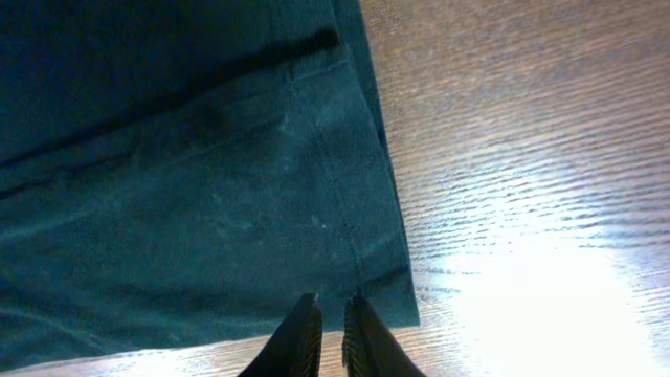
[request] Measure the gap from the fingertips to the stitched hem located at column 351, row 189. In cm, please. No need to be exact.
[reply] 7cm
